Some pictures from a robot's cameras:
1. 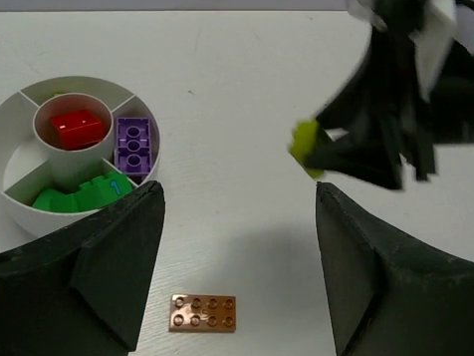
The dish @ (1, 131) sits 304 mm from the gripper's fingertips.
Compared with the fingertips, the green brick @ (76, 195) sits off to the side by 141 mm to the left.
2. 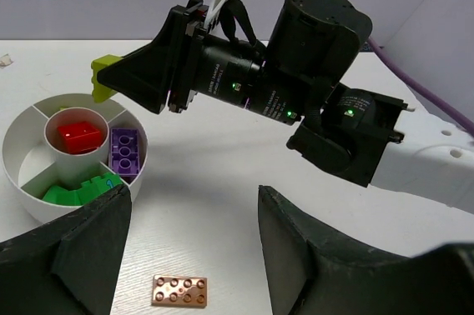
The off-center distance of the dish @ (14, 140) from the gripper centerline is 204 mm to the left.
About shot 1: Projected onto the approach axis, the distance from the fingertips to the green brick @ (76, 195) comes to 90 mm.
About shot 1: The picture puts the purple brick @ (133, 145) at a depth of 376 mm.
